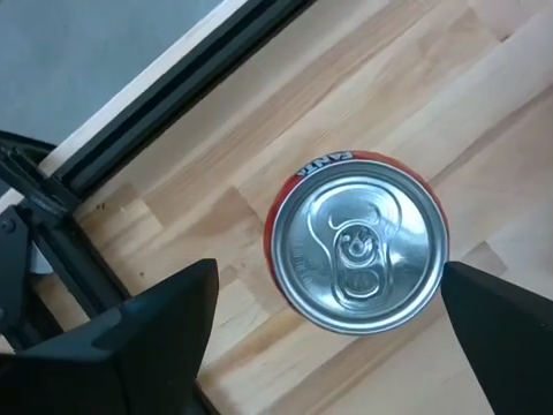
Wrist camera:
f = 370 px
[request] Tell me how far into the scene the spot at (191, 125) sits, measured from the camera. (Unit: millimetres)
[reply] 253 millimetres
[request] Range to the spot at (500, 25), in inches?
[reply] 8.7 inches
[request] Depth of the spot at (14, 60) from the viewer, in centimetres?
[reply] 127.1 centimetres
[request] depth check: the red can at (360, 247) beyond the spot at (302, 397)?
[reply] No
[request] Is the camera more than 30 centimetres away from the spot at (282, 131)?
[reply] No
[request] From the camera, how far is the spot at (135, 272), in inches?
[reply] 10.2 inches
